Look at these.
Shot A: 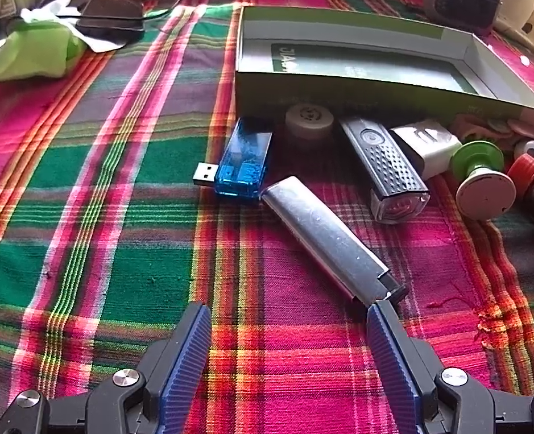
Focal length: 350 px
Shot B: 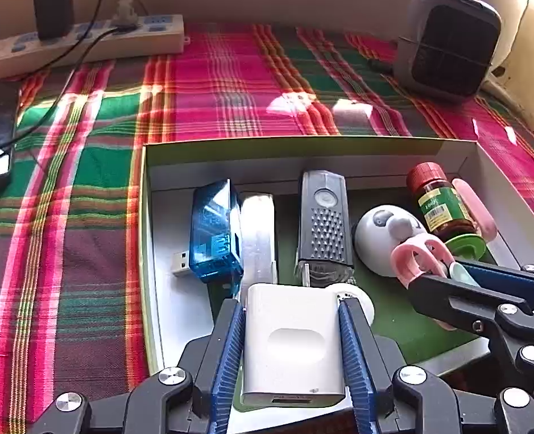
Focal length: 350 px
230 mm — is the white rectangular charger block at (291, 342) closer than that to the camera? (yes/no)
Yes.
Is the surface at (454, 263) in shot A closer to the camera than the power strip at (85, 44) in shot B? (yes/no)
Yes.
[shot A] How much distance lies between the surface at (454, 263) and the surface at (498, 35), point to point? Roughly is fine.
543 mm.
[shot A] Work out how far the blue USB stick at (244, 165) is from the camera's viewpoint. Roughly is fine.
172 mm.
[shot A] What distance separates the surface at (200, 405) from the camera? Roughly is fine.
112 mm.
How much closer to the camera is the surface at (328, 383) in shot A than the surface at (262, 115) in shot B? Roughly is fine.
159 mm.
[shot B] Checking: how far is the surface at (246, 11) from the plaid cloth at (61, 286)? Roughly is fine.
440 mm.
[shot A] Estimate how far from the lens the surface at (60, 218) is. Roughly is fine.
164 mm.
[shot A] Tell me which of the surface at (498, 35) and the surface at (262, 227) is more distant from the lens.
The surface at (498, 35).
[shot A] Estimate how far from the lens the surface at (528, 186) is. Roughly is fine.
164 mm.
